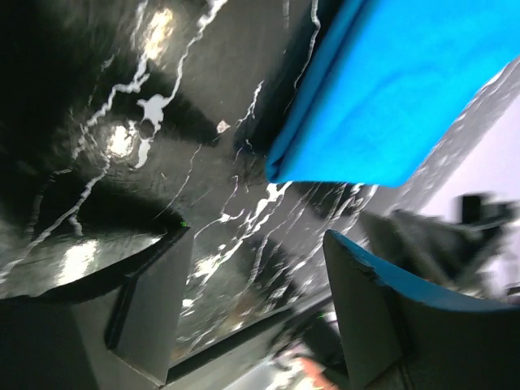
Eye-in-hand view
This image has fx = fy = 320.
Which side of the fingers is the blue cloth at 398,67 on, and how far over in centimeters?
Right 7.0 cm
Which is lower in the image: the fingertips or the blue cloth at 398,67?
The fingertips
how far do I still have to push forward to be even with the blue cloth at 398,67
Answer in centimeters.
Roughly 7.0 cm
